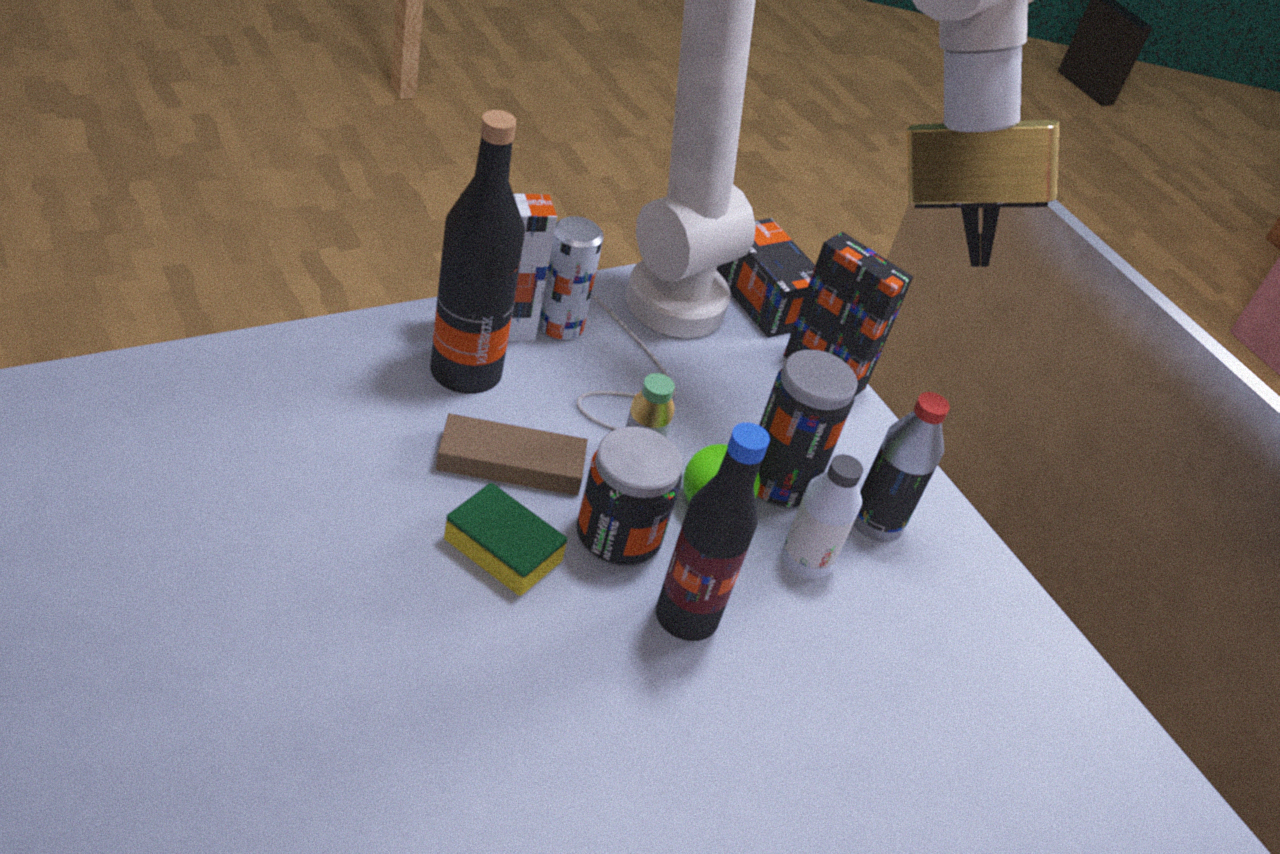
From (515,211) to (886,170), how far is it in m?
2.29

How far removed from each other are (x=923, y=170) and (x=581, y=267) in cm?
38.8

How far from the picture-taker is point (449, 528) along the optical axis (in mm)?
1146

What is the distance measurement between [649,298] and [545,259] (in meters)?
0.16

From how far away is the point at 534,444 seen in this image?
1.24 meters

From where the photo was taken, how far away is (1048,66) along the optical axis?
3945 mm

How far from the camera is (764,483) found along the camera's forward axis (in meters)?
1.26

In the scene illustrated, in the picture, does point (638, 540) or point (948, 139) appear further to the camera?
point (638, 540)

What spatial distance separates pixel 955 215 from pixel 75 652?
3.795 ft

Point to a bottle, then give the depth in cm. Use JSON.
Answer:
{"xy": [713, 541], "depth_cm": 104.2}

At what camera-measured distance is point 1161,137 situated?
374.2 centimetres

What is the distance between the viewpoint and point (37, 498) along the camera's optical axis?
3.635 ft

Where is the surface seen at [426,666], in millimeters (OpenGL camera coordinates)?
(-179, -200, -1061)

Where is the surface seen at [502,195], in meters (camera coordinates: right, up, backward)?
(-0.127, 0.213, -1.167)

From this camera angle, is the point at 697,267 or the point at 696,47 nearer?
the point at 696,47

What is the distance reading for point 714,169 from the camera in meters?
1.33

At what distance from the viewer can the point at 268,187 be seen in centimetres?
273.5

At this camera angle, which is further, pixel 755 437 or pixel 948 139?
pixel 948 139
